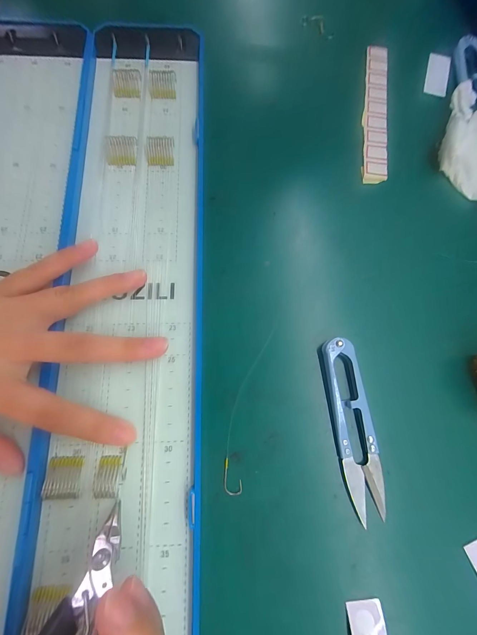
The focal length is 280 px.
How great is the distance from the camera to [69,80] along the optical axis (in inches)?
8.78

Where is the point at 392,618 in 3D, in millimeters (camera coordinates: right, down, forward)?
(82, 161, 149)

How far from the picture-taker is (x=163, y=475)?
0.514 feet

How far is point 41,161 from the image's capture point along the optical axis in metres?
0.199

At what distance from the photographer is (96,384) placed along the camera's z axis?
16.6 centimetres

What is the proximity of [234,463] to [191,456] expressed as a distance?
26 millimetres

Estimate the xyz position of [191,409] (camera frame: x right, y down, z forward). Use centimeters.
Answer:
(-2.8, 5.5, 16.6)

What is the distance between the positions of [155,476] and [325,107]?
0.494 m

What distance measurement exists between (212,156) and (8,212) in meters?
0.372

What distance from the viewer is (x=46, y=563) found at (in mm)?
144

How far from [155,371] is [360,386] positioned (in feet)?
0.410

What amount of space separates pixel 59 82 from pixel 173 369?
0.805ft

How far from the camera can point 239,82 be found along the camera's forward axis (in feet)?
1.094

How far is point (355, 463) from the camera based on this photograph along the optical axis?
0.531 feet

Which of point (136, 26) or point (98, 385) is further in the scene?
point (136, 26)

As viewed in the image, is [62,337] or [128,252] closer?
[62,337]

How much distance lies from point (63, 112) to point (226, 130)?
288 mm

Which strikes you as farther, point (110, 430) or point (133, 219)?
point (133, 219)

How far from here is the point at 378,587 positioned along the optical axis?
151mm

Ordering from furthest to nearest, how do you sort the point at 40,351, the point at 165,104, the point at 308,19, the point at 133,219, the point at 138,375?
the point at 308,19
the point at 165,104
the point at 133,219
the point at 138,375
the point at 40,351

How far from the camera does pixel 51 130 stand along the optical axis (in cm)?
20.8

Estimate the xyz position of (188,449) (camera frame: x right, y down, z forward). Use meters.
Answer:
(-0.029, 0.076, 0.160)

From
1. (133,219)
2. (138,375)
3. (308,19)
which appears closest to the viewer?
(138,375)
